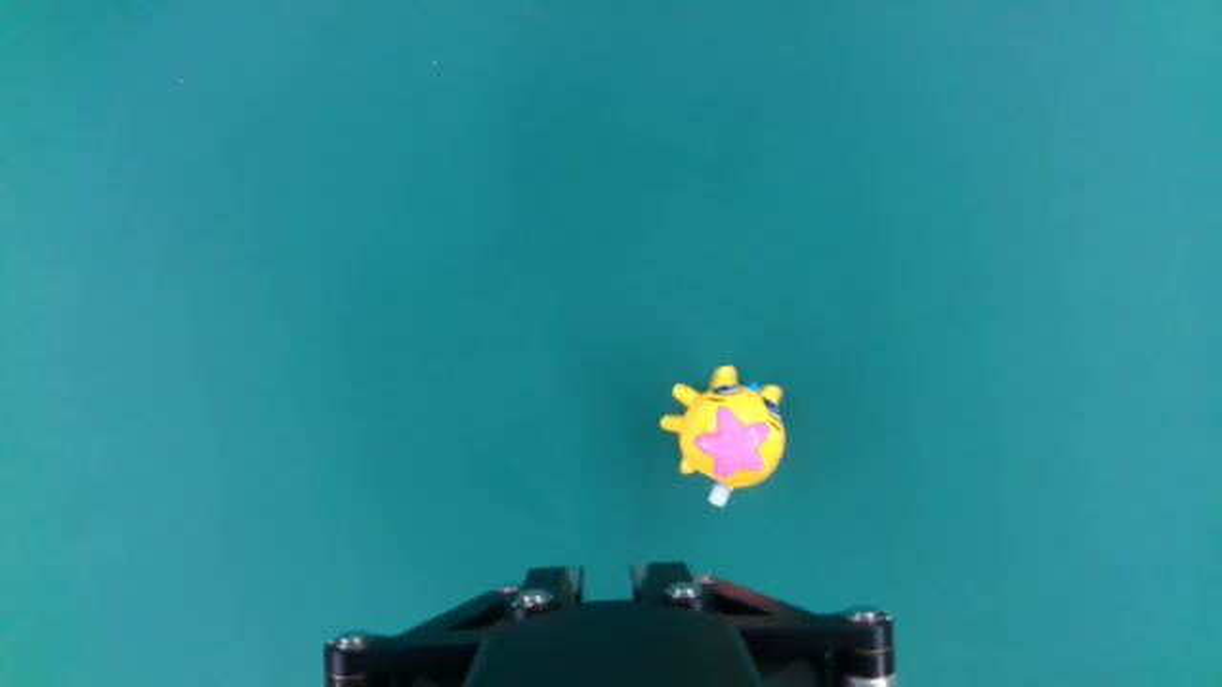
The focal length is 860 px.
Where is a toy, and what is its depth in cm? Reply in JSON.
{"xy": [728, 428], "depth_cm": 40.0}
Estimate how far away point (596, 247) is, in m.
0.436
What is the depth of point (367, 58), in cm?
43.7
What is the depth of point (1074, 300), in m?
0.427
